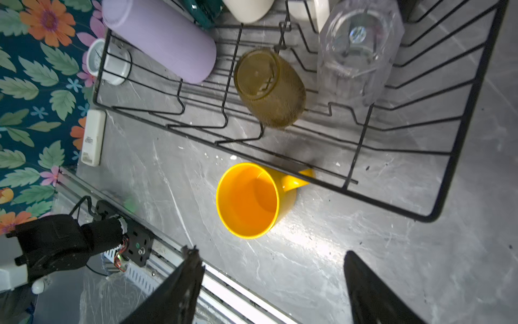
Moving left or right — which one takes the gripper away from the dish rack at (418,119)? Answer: Left
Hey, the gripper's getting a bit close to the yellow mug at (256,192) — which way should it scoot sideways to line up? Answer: Left
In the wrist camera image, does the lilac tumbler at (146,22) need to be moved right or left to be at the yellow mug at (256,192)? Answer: Right
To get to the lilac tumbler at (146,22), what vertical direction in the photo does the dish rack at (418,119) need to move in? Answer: Up
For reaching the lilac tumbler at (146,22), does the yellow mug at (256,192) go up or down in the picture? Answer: Up
